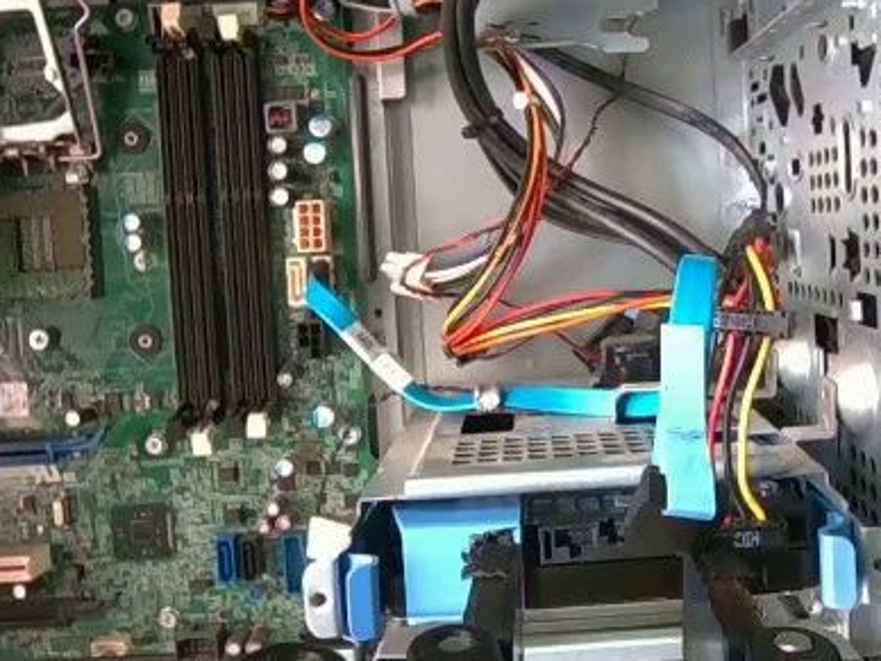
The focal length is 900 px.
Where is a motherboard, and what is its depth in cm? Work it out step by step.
Position in the image: (94, 416)
Opposite edges: (98, 10), (98, 655)
Apparent size = 655 - 10 = 645 px
True size ~ 24.2 cm
Depth = focal length * true size / apparent size = 900 * 24.2 / 645 = 33.8 cm
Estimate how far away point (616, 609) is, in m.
0.206
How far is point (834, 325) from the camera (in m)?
0.260
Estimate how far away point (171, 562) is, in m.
0.338
